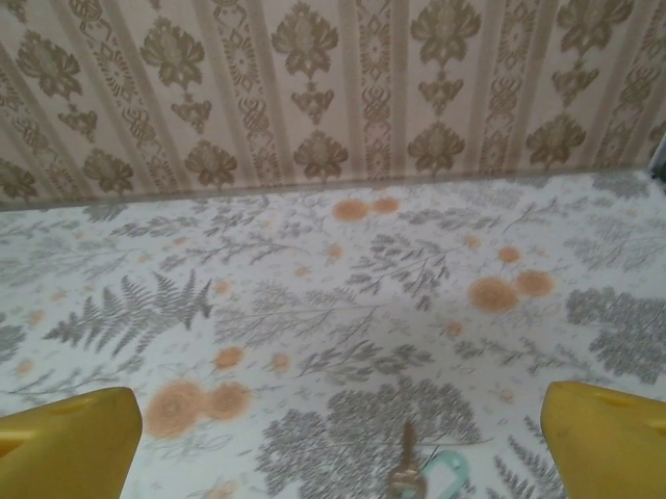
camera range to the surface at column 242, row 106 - 46.7 cm
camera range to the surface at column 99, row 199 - 56.5 cm
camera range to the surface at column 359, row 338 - 34.4 cm
